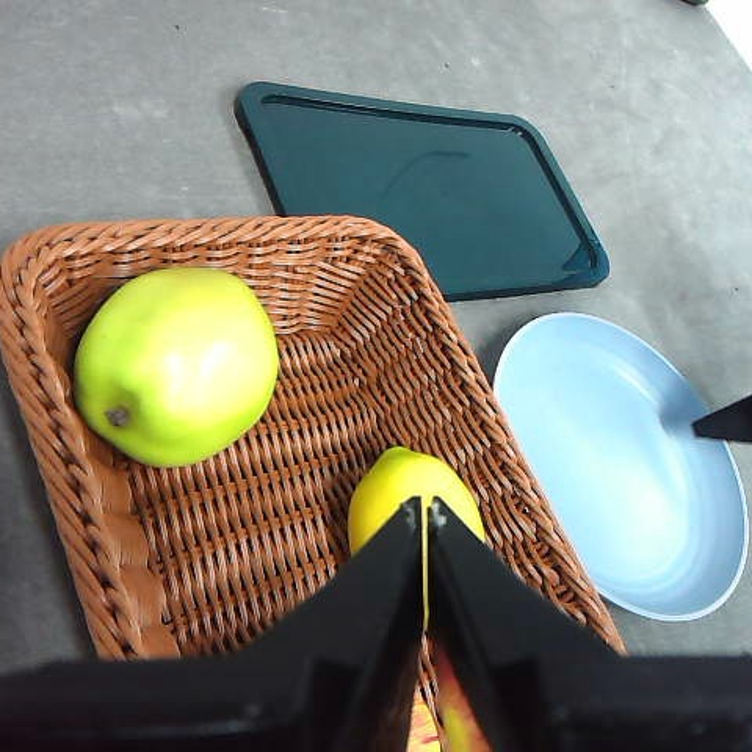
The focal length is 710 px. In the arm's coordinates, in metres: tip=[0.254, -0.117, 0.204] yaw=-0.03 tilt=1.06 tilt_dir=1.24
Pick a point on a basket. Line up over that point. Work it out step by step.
Basket: at (273, 517)
Going straight down, the gripper lands at: (185, 714)
Gap right in the image ≈ 0.020 m
Gap up in the image ≈ 0.079 m
Image right, in the arm's axes = (cos(yaw), sin(yaw)) = (cos(-0.03), sin(-0.03)) = (1.000, -0.030)
Image up, in the arm's axes = (-sin(yaw), cos(yaw)) = (0.030, 1.000)
Move = gap right × image right + gap up × image up = 0.020 × (1.000, -0.030) + 0.079 × (0.030, 1.000) = (0.022, 0.078) m
New position = tip + move = (0.254, -0.117) + (0.022, 0.078) = (0.276, -0.039) m
Distance to move = √(0.022² + 0.078²) = 0.081 m
Lined up before the move (within 0.02 m)? 0.081 ≥ 0.02, so no
